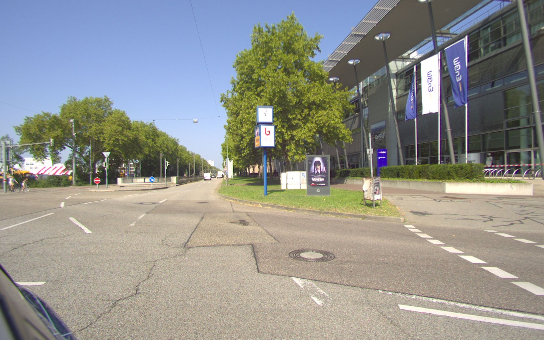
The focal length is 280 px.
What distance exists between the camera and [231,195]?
18.3 meters

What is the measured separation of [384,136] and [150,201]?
1562 inches

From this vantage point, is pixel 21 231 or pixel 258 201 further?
pixel 258 201

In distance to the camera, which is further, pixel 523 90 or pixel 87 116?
pixel 87 116

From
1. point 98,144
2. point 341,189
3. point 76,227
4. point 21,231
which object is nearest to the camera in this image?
point 21,231

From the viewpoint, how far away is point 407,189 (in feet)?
71.4

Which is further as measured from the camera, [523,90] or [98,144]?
[98,144]

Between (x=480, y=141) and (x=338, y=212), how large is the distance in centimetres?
3731

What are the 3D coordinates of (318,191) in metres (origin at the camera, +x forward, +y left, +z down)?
(16.84, -2.99, 1.32)

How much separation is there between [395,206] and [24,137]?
60.1m

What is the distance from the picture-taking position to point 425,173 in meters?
21.2

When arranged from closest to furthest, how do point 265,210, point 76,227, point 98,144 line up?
point 76,227, point 265,210, point 98,144

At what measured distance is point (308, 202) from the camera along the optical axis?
1352cm

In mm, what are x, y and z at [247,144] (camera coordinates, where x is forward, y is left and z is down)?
(28506, 2030, -2427)

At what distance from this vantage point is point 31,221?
8.55 meters

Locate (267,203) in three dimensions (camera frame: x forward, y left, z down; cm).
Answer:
(1374, 4, 161)

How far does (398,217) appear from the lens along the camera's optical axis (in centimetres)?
916

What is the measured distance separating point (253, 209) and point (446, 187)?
1327 cm

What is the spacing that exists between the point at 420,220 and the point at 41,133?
217 ft

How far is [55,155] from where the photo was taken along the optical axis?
4950 cm

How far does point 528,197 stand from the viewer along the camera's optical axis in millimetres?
14506

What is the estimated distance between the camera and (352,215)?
1005cm

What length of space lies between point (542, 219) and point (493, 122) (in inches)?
996
